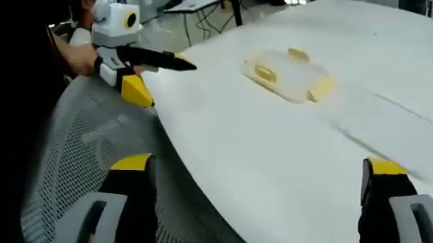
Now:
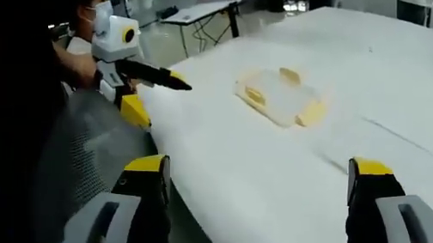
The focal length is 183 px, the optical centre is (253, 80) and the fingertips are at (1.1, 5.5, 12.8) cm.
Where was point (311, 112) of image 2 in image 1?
[321, 88]
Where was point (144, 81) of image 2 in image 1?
[148, 66]
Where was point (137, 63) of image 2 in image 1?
[139, 48]
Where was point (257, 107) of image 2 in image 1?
[266, 85]
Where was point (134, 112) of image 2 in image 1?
[136, 92]
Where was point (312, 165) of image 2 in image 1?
[327, 138]
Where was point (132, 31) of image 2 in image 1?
[134, 15]
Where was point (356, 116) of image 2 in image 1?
[367, 93]
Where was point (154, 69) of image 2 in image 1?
[157, 53]
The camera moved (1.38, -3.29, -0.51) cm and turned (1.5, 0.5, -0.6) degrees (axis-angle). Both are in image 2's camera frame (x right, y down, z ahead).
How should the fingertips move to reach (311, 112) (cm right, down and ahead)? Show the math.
In image 1: (321, 88)
Lens distortion: small
With the camera's turn undone = (321, 88) rotated by (-1.5, -0.5, 0.6) degrees = (319, 93)
Shift in y = 93 - 112 = -19 px
Pixels from centre = 93 - 80 = 13 px
Depth = (focal length * move down - pixels from centre * move ahead) / shift = (183 * (-3.29) - 13 * (-0.51)) / (-19) = (-602.07 - (-6.63)) / (-19) = -595.44 / (-19) = 31.3 cm
Right of the camera ~ 10.3 cm
Down from the camera ~ 5.9 cm
Offset = (right, down, depth) - fingertips = (10.3, 5.9, 31.3) - (1.1, 5.5, 12.8) = (9.2, 0.4, 18.5) cm
If I closed now, would that point be between the fingertips? no
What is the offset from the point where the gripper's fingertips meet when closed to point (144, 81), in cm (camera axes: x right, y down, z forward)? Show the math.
In image 1: (148, 66)
Lens distortion: too large to triangulate
Estimated depth ~ 27.9 cm
Right of the camera ~ -19.1 cm
Down from the camera ~ 0.2 cm
Offset = (right, down, depth) - fingertips = (-19.1, 0.2, 27.9) - (1.1, 5.5, 12.8) = (-20.2, -5.3, 15.1) cm
If I closed now, would that point be between the fingertips? no
